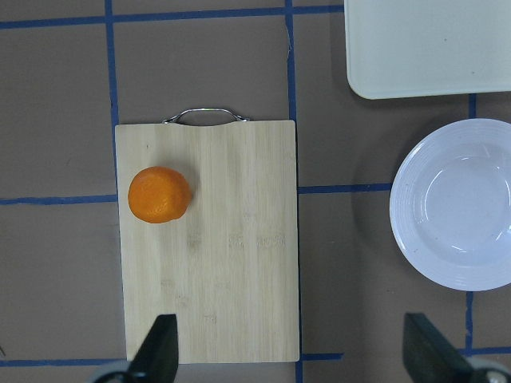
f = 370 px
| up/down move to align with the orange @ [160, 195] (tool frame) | 2.5 centimetres up. |
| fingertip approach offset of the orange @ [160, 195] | 28.5 centimetres. |
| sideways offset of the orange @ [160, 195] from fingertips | 12.9 centimetres to the left. |
